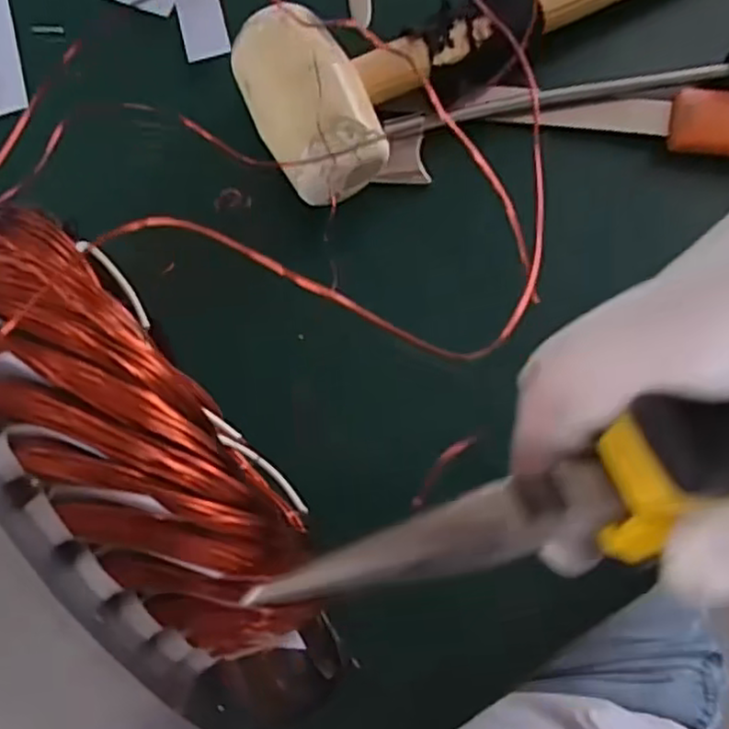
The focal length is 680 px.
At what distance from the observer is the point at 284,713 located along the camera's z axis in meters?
0.238

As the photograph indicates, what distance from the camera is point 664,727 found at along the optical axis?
0.413 meters

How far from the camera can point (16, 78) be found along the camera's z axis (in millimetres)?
326

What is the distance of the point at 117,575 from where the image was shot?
0.399 feet

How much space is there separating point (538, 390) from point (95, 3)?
1.028 ft

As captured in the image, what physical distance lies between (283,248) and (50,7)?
6.56 inches

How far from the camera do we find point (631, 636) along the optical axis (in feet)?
1.571

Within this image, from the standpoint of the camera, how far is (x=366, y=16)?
34.6 cm

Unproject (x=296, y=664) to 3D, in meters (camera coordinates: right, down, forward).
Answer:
(-0.027, 0.116, 0.243)

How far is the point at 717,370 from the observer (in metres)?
0.114

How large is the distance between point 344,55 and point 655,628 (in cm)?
42.3

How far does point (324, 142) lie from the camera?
0.938 ft

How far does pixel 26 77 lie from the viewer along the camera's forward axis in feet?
1.073

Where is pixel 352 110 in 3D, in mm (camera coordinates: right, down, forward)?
(-8, -97, 294)

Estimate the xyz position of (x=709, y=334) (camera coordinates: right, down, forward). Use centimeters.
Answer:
(5.2, -0.3, 11.4)
